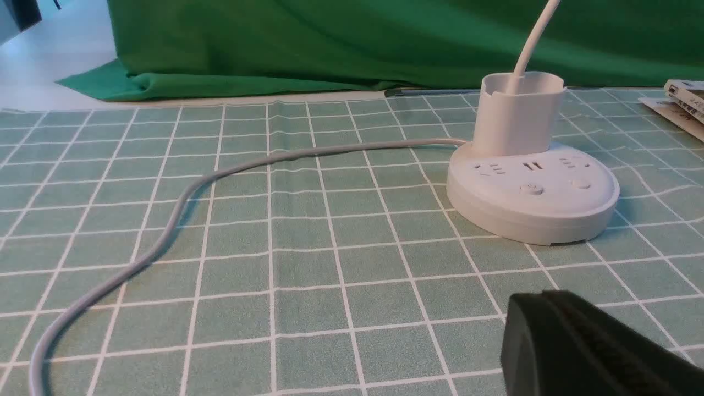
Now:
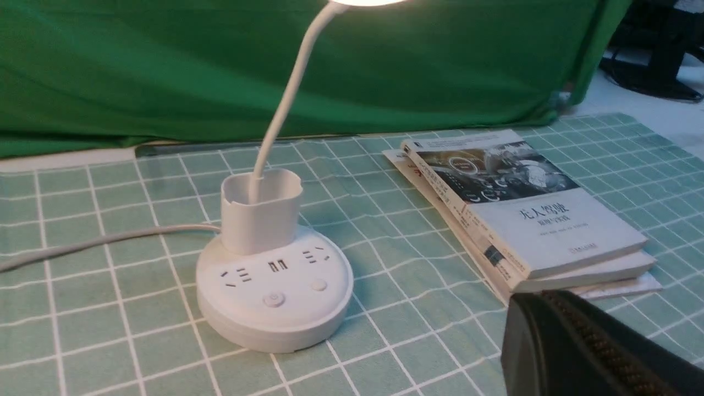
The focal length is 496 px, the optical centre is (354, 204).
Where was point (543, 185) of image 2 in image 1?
out of view
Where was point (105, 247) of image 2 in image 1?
[364, 153]
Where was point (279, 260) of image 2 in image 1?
[534, 163]
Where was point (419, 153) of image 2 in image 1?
[691, 90]
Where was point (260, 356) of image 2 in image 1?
[513, 243]
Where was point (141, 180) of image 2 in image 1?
[392, 111]
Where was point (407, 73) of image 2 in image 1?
[671, 16]
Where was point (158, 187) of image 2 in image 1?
[406, 116]
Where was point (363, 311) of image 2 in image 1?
[628, 224]
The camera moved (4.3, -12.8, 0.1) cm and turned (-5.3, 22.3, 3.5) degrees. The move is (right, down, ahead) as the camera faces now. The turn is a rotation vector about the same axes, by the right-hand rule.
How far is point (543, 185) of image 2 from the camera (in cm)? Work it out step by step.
In image 1: out of view, so can't triangulate
Depth by eye ≈ 62.7 cm
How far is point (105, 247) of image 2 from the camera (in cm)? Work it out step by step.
In image 1: (364, 153)
Lens distortion: small
Without the rotation = (364, 153) rotated by (5.3, -22.3, -3.5) degrees = (156, 106)
Disparity in y = 106 - 247 = -141 px
Pixels from centre = 106 - 204 = -98 px
Depth = (focal length × move down - pixels from centre × move ahead) / disparity = (496 × (-12.8) - (-98) × 0.1) / (-141) = (-6348.8 - (-9.8)) / (-141) = -6339 / (-141) = 45.0 cm
